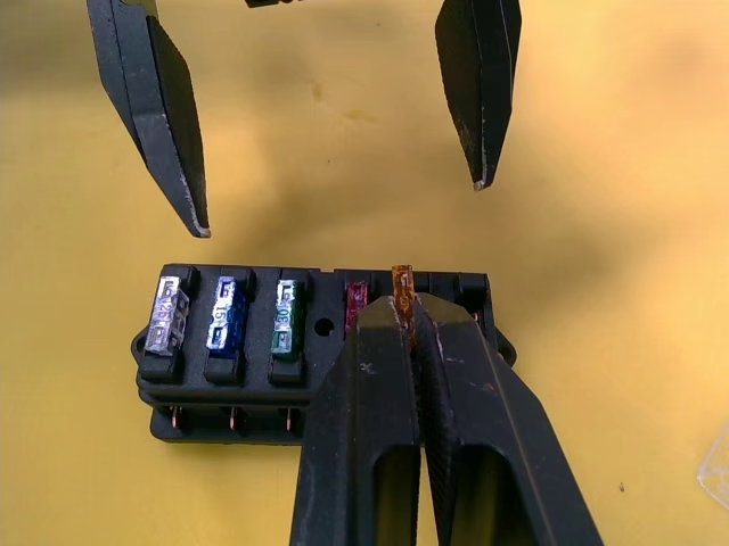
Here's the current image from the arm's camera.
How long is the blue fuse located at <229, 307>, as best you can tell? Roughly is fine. Around 2 cm, longest side.
